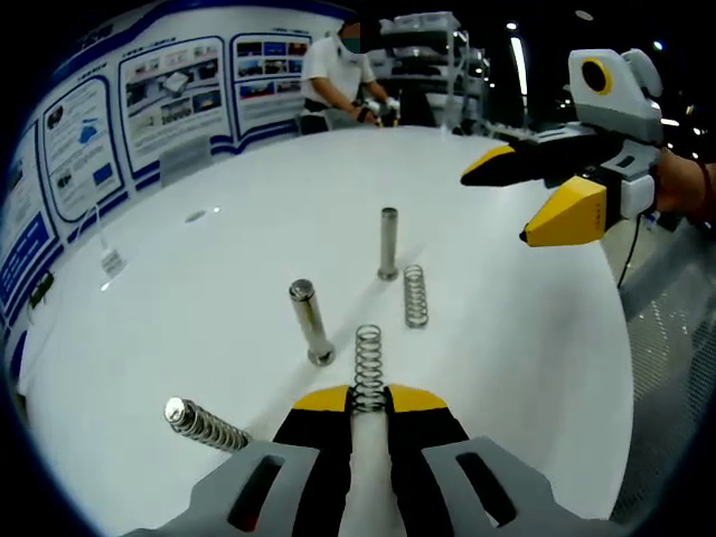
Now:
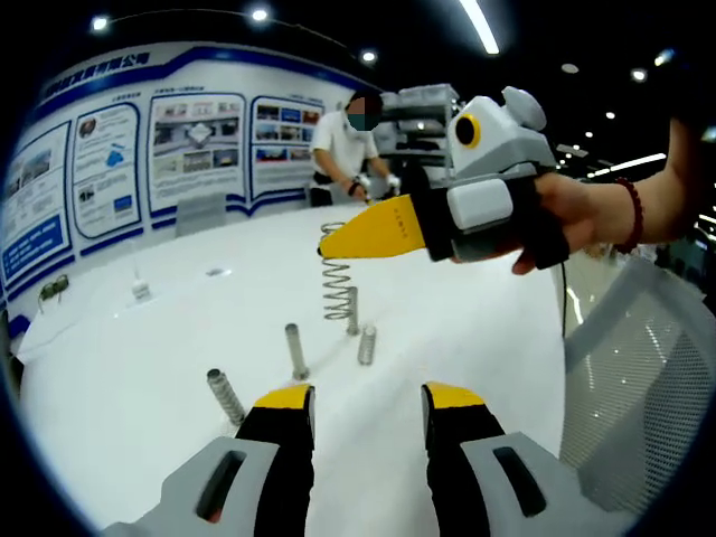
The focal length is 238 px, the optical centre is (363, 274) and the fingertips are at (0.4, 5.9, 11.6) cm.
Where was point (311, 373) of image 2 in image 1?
[337, 349]
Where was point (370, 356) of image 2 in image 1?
[421, 313]
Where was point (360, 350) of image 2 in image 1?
[407, 306]
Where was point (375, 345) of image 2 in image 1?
[425, 296]
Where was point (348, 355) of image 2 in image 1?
[386, 310]
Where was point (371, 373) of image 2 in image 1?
[429, 340]
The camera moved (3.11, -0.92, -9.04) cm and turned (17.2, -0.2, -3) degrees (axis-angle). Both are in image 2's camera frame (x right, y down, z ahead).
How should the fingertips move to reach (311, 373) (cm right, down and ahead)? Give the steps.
Match in image 1: (337, 349)
Lens distortion: too large to triangulate
Estimated depth ≈ 21.4 cm
Right of the camera ≈ -5.1 cm
Down from the camera ≈ 9.6 cm
From the fingertips = (right, down, depth) - fingertips = (-5.1, 9.6, 21.4) - (0.4, 5.9, 11.6) = (-5.5, 3.7, 9.8) cm
Between the fingers? no
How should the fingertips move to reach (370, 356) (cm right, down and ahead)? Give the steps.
Match in image 1: (421, 313)
Lens distortion: small
With the camera's turn undone = (421, 313) rotated by (-17.2, 0.2, 3) degrees = (424, 396)
Shift in x = 424 - 370 = 54 px
Pixels from centre = 424 - 363 = 61 px
Depth = (focal length × move right - pixels from centre × move ahead) / shift = (238 × 3.11 - 61 × (-9.04)) / 54 = (740.18 - (-551.44)) / 54 = 1291.62 / 54 = 23.9 cm
Right of the camera ≈ 0.7 cm
Down from the camera ≈ 8.6 cm
From the fingertips = (right, down, depth) - fingertips = (0.7, 8.6, 23.9) - (0.4, 5.9, 11.6) = (0.3, 2.7, 12.3) cm
Between the fingers? no
